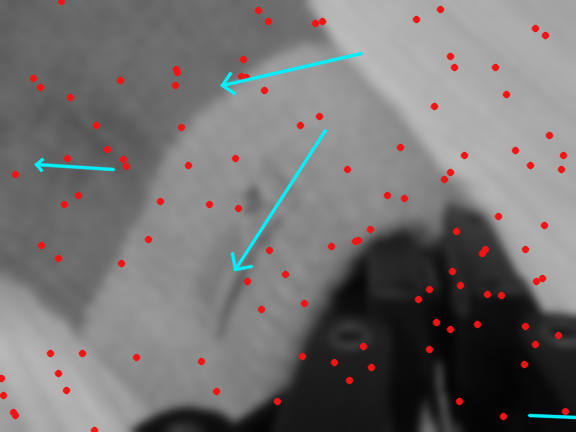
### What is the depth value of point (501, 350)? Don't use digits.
Seven centimetres

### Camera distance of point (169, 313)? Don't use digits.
Eleven centimetres

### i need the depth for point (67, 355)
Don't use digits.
Fifteen centimetres

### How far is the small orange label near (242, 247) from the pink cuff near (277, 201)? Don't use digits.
One centimetre

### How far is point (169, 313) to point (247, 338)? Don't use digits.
Two centimetres

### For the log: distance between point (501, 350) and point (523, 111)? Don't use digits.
Eleven centimetres

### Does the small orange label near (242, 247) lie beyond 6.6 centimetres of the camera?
Yes

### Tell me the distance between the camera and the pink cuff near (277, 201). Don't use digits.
Ten centimetres

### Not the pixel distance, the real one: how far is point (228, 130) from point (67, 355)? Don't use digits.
Eight centimetres

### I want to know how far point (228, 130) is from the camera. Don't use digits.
Twelve centimetres

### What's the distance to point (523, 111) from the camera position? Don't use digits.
Sixteen centimetres

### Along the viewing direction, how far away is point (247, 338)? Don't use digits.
Ten centimetres

